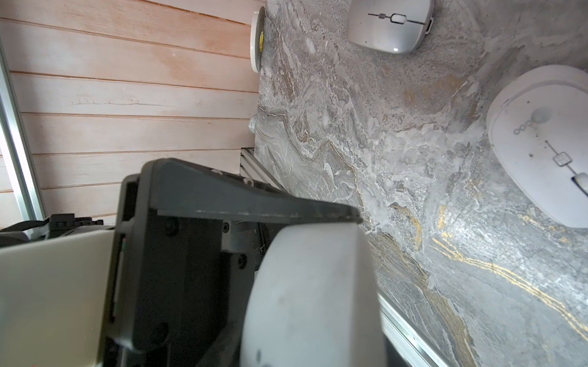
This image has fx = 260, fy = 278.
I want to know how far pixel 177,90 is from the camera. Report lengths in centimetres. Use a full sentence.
In camera coordinates, pixel 177,90 has a depth of 59 cm.
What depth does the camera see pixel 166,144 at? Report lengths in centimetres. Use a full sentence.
In this image, the depth of pixel 166,144 is roughly 62 cm.
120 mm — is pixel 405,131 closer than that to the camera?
No.
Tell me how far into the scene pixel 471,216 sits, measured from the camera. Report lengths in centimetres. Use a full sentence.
Measured from the camera, pixel 471,216 is 22 cm away.
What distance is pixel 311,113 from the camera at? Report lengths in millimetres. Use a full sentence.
The distance from the camera to pixel 311,113 is 418 mm.
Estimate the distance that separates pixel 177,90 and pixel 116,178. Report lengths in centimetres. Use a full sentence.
The 3D distance between pixel 177,90 and pixel 116,178 comes to 23 cm.
